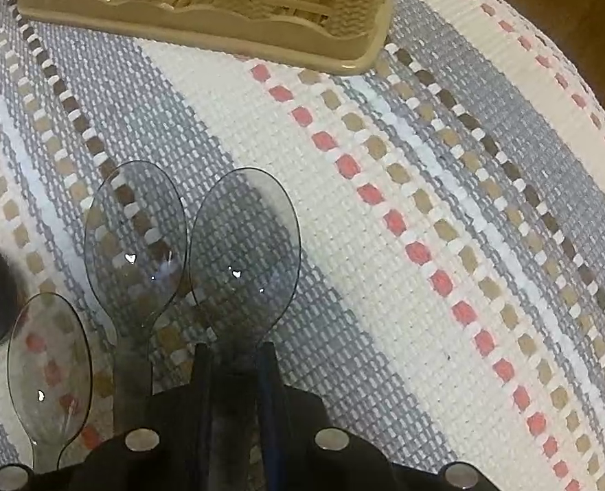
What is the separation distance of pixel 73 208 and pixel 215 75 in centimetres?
7.6

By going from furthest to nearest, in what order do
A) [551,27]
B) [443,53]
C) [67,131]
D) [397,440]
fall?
[551,27]
[443,53]
[67,131]
[397,440]

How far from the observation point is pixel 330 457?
72 millimetres

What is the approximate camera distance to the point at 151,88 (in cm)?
15.3

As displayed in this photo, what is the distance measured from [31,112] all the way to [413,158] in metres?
0.16

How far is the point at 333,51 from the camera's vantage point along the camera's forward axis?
150mm

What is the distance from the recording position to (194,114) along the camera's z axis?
0.15 m

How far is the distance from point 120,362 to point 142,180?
2.53 inches

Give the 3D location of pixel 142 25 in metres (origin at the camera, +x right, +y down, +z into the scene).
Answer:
(-0.065, -0.096, 0.154)

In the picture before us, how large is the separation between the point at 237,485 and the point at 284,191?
0.10m

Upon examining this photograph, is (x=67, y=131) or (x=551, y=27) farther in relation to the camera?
(x=551, y=27)

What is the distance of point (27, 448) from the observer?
11.2 centimetres

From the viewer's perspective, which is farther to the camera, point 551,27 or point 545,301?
point 551,27

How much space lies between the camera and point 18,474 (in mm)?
55

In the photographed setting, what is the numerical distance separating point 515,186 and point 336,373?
100mm

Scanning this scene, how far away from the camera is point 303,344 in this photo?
131 mm

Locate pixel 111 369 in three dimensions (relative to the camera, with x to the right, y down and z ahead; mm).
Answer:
(-61, 41, 123)

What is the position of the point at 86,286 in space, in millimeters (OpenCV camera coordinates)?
(-73, 14, 130)

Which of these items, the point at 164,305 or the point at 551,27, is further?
the point at 551,27

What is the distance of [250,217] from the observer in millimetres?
141

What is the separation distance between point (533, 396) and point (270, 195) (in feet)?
0.40

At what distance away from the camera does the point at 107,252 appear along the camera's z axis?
0.13 m

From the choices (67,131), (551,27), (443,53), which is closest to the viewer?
(67,131)
